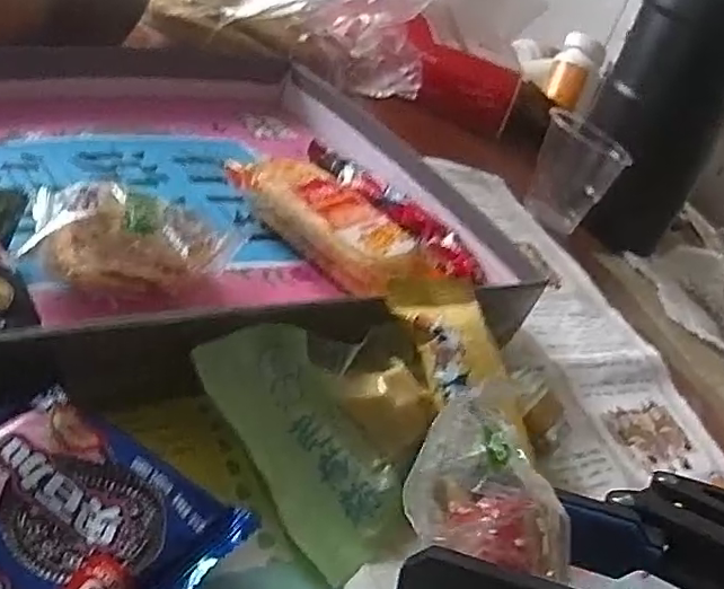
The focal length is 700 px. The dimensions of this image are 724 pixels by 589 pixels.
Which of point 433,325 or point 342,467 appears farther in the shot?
point 433,325

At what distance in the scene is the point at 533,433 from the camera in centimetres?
24.4

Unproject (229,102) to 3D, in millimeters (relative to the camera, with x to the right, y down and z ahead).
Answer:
(-74, -121, 420)

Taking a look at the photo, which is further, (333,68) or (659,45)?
(333,68)

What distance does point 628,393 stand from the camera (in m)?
0.361

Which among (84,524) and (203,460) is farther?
(203,460)

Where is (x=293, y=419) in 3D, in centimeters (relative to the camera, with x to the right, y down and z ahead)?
(-2.1, 3.8, 20.8)

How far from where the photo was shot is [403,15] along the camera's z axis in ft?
1.568

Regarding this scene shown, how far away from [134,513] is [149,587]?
1.8 cm

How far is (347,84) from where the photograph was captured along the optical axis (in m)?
0.564

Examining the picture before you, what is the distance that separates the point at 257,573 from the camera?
0.583ft

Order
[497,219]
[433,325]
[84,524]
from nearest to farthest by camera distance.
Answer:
[84,524] → [433,325] → [497,219]

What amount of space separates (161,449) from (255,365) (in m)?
0.038

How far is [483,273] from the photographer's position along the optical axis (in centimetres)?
30.3

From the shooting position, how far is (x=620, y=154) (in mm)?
496

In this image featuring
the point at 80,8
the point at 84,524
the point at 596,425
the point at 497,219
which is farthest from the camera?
the point at 497,219

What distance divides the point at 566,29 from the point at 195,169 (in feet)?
2.913

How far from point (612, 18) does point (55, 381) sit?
1.023 metres

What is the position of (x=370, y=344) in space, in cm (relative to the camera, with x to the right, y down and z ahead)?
(0.3, 1.6, 23.1)

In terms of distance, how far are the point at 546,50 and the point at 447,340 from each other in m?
0.680

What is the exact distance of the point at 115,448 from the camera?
16.2 cm

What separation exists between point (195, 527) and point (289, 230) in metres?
0.160

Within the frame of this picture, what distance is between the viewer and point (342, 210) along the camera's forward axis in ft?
0.966
